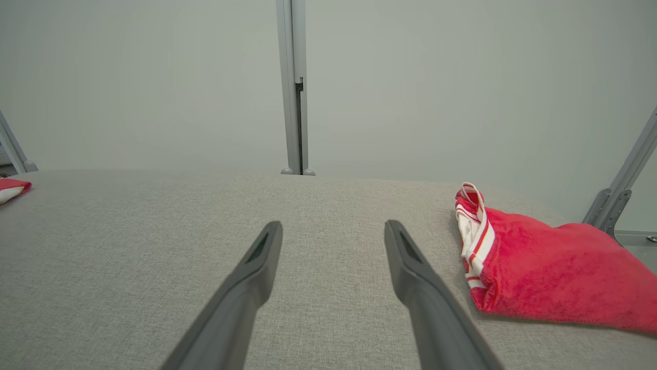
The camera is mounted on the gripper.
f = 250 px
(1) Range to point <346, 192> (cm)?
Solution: Approximately 40.5 cm.
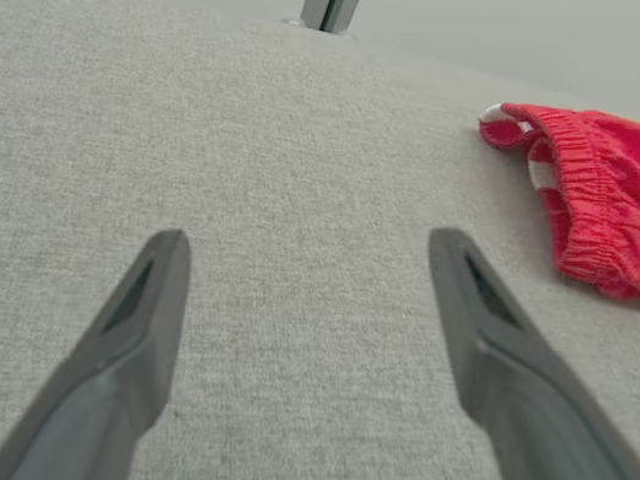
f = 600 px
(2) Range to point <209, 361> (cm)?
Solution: Approximately 17.9 cm.
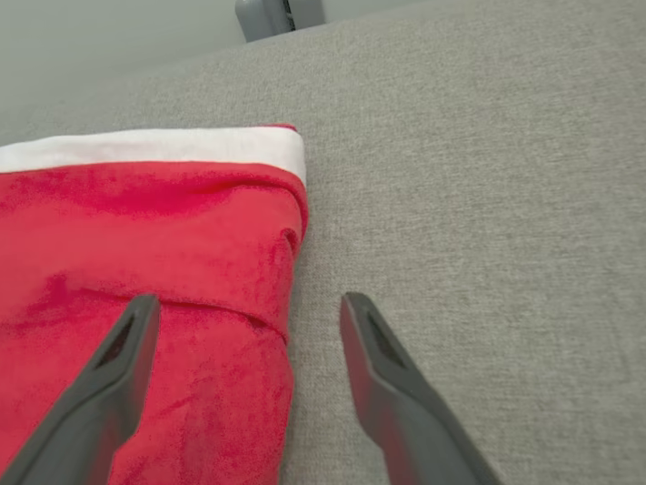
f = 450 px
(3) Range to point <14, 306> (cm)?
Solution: Approximately 15.6 cm.
